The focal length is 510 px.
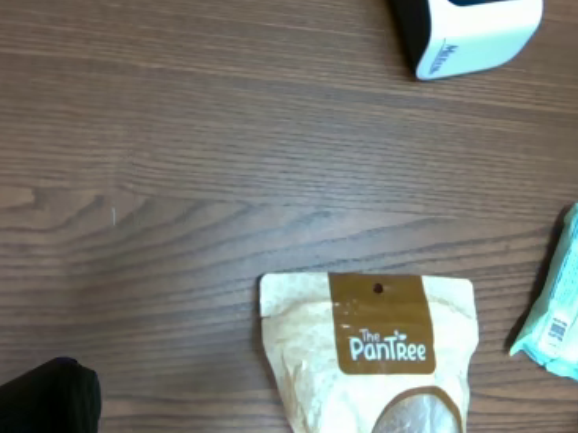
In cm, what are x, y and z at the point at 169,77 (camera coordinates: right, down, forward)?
(-8.0, -9.4, 35.3)

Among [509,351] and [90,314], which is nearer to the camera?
[90,314]

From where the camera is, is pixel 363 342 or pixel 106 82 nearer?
pixel 363 342

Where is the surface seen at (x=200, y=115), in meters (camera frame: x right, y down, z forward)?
(-0.059, -0.068, 0.352)

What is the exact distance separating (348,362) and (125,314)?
140 millimetres

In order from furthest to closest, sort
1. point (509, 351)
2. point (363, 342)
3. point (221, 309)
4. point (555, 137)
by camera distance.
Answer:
point (555, 137) → point (509, 351) → point (221, 309) → point (363, 342)

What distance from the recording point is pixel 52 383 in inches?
3.50

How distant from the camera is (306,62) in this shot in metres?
0.370

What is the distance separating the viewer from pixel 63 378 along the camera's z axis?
9.2cm

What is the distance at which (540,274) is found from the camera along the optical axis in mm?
371

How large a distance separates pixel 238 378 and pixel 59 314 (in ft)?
0.376

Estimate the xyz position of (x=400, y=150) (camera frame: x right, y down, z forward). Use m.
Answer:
(0.082, -0.049, 0.370)

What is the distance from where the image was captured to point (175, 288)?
1.086 feet

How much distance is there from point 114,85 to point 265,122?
10.1cm

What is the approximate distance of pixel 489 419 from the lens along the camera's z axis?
34.7 cm

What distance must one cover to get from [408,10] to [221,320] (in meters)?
0.249

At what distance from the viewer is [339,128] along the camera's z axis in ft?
1.198

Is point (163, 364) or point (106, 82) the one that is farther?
point (106, 82)

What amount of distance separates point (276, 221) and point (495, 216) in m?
0.165

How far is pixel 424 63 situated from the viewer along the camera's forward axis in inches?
13.80

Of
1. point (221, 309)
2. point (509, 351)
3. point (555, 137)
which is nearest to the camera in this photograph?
point (221, 309)

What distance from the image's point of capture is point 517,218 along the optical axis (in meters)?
0.375

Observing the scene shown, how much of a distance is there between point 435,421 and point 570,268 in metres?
0.145
